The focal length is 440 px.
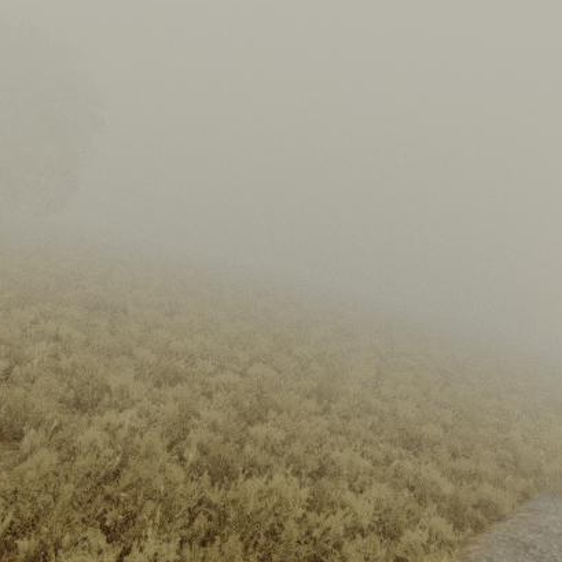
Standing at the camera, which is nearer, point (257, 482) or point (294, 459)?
point (257, 482)

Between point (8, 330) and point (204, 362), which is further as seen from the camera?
point (204, 362)

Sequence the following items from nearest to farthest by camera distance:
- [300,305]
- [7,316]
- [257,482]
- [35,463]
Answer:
[35,463] → [257,482] → [7,316] → [300,305]

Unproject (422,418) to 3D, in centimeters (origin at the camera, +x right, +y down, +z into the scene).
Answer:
(334, 314, 1069)

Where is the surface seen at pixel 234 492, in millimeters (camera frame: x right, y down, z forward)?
(-493, 2262, 5168)

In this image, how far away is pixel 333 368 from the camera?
43.7 ft

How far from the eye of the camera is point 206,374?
32.7ft

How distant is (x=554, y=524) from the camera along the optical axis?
21.7 ft

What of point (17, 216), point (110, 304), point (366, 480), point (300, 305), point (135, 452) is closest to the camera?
point (135, 452)

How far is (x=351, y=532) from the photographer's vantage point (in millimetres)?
5747

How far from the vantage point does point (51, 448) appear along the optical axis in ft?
19.2

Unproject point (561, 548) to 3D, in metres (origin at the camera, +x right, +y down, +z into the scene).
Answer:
(3.55, 3.33, 5.91)

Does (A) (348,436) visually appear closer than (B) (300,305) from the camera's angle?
Yes

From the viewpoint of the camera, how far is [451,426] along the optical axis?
11.4 meters

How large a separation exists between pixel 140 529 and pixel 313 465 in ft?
9.72

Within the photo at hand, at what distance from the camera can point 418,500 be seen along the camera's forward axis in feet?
24.1

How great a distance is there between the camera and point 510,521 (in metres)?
6.69

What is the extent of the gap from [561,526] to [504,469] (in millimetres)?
3003

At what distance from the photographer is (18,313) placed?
10.5m

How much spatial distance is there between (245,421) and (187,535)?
317cm

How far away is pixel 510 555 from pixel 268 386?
5.20 metres

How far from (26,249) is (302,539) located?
20798 millimetres
